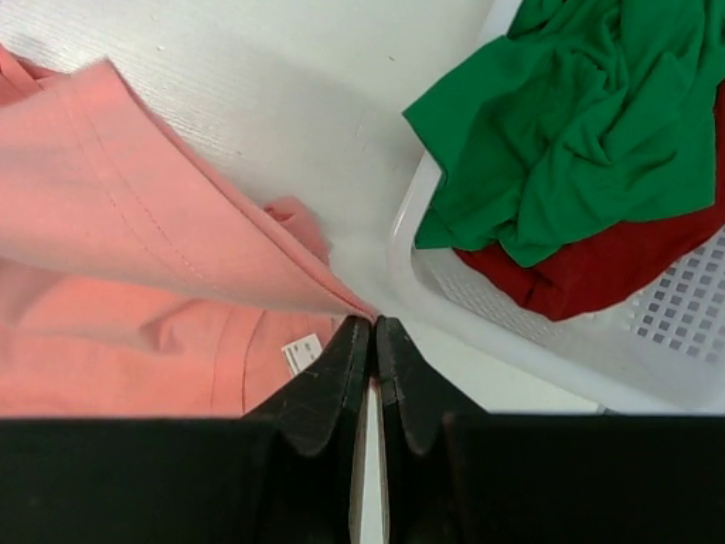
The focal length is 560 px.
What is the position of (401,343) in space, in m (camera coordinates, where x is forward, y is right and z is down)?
(0.116, 0.008, 0.015)

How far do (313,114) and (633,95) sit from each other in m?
0.21

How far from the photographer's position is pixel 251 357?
0.37m

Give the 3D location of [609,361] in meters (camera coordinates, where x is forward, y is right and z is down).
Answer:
(0.400, 0.178, 0.065)

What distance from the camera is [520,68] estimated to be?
304 mm

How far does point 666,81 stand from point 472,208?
143 mm

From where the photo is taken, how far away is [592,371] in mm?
343

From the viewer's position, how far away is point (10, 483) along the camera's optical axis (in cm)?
3.2

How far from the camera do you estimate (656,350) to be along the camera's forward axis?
0.41 metres

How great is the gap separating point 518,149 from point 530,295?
0.10m

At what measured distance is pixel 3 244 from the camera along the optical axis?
0.650 feet

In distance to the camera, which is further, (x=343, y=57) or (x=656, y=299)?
(x=656, y=299)

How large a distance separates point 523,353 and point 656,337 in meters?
0.16

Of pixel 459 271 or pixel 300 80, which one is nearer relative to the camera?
pixel 300 80

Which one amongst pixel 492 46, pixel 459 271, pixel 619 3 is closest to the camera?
pixel 492 46

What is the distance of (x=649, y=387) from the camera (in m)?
0.38

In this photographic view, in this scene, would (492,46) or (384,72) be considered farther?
(384,72)

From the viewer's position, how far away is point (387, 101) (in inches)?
15.17

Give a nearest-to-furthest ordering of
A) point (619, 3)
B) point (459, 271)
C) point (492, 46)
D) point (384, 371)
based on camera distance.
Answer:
point (384, 371) → point (492, 46) → point (619, 3) → point (459, 271)

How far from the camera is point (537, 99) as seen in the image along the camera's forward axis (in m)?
0.35

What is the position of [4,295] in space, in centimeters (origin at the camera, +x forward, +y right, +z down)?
(33.8, -21.6, 1.4)

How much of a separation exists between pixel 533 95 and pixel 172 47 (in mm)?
233

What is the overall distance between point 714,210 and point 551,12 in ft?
0.60
